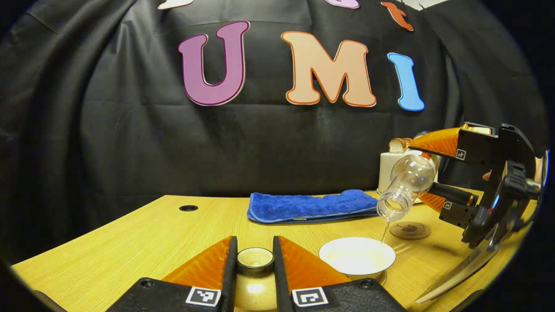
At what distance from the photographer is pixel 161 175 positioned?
58.1 cm

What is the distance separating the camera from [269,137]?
60.4cm

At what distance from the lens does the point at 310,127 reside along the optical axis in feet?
2.00

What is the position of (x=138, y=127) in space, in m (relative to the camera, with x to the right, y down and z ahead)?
(-0.462, -0.108, 0.533)

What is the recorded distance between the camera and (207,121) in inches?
23.14

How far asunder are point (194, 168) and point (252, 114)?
0.28 meters

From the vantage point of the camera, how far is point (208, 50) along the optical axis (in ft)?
1.76

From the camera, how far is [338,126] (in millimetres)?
618

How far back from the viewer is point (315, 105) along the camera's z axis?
0.60 metres

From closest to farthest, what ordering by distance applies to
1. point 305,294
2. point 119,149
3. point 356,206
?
1. point 305,294
2. point 356,206
3. point 119,149

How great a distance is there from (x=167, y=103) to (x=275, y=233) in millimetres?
556

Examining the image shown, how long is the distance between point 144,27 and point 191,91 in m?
0.41

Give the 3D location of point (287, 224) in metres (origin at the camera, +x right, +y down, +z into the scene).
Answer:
(0.024, 0.165, 0.393)

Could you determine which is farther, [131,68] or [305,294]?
[131,68]

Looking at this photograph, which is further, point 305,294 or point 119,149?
point 119,149

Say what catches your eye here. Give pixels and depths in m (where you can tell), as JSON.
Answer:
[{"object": "coaster", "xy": [409, 230], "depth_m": 0.291}, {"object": "counter", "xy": [140, 247], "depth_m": 0.225}, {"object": "blue towel", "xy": [312, 206], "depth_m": 0.421}, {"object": "teacup lid", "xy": [255, 260]}]

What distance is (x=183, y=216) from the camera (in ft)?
1.35

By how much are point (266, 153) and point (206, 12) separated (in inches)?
26.54
